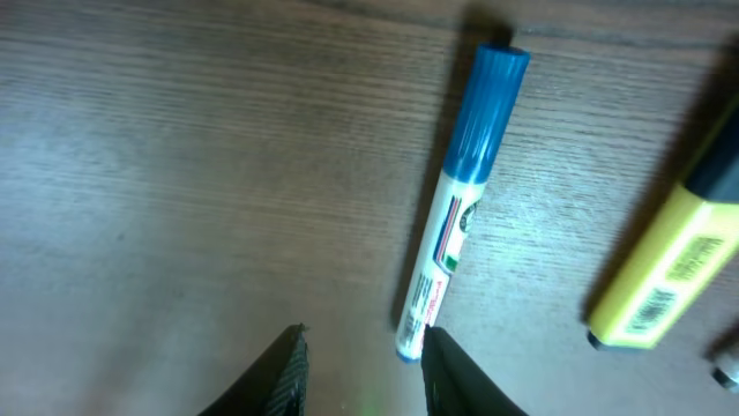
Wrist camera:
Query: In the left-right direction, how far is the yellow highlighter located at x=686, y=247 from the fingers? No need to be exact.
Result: It's 11 centimeters right.
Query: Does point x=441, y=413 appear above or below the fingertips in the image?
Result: In the image, point x=441, y=413 is below the fingertips.
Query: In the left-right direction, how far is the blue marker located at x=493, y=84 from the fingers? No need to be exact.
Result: It's 3 centimeters right.
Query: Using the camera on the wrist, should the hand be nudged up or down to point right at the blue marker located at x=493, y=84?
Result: Move the hand up.
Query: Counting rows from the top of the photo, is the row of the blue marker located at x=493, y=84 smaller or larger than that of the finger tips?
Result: The row number is smaller for the blue marker located at x=493, y=84.
